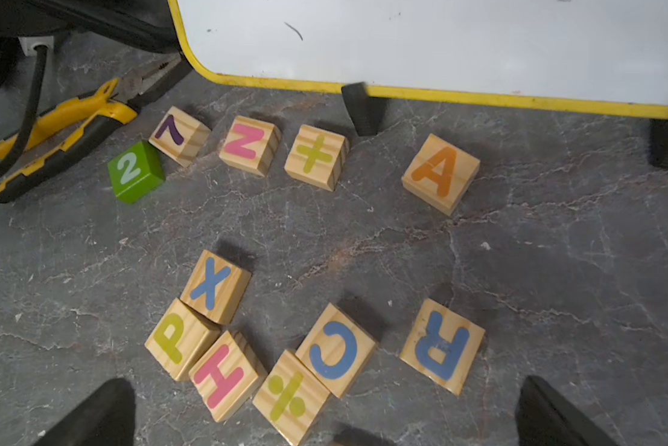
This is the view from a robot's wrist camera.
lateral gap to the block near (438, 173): right: 0.06 meters
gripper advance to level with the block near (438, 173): 0.13 meters
